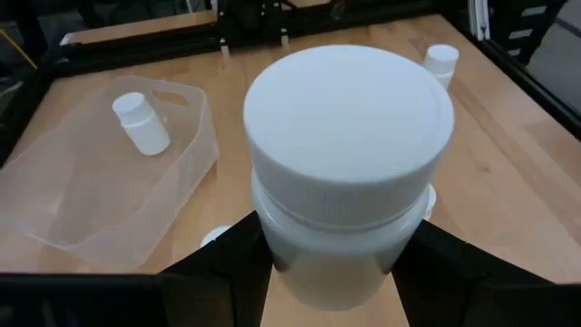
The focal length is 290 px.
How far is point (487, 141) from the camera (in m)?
0.35
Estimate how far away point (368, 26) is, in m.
0.54
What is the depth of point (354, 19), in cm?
52.9
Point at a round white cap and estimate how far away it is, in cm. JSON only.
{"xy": [349, 110], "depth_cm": 5.4}
